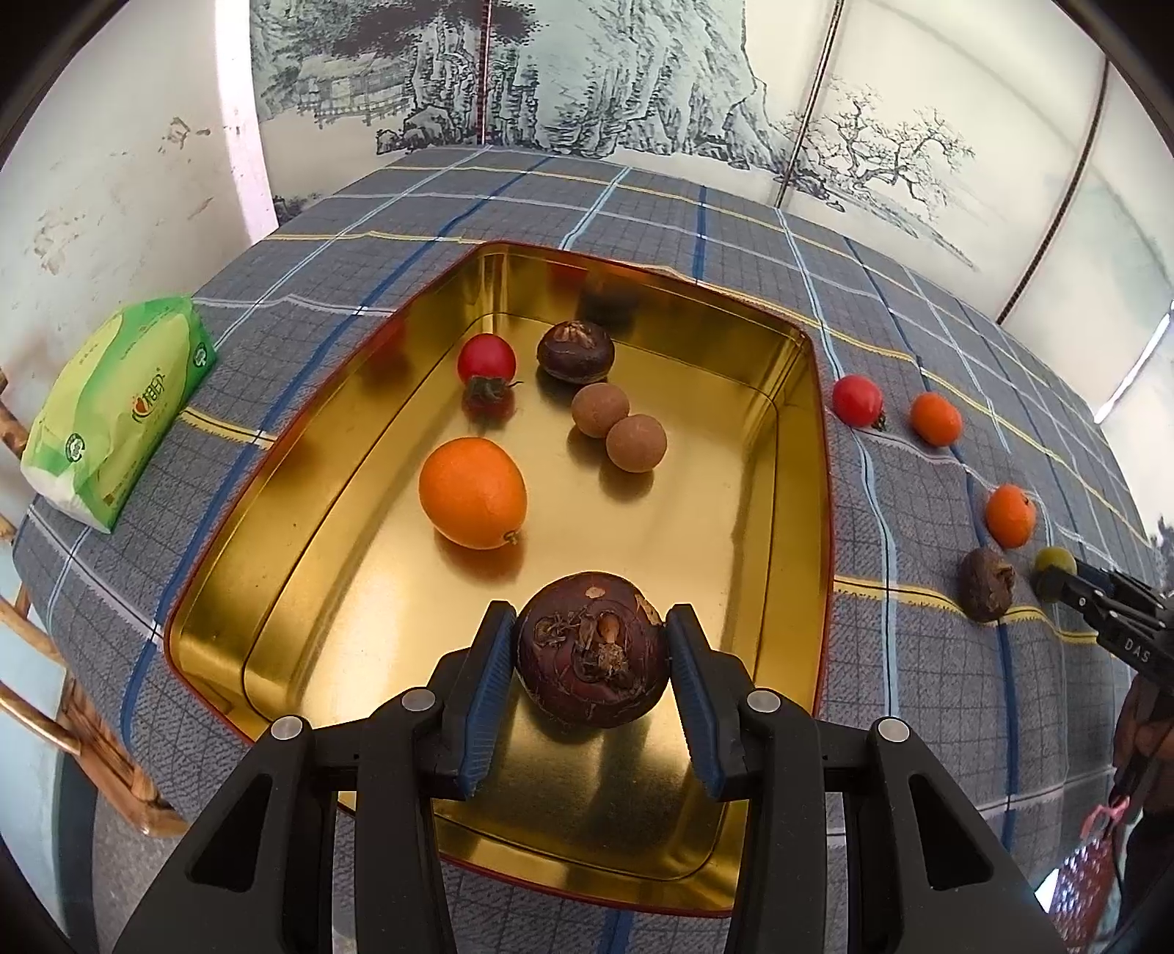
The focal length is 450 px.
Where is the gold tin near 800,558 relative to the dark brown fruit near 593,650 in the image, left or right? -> Right
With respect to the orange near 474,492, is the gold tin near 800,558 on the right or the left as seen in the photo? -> Right
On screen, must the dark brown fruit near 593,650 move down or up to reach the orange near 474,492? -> Up
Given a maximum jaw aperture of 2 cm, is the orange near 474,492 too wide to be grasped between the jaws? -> Yes
